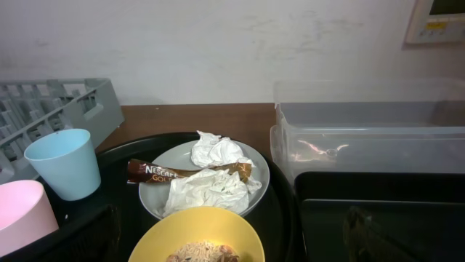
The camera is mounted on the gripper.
Measured from the fingertips, the white plate located at (x=255, y=169) is 282 millimetres away.
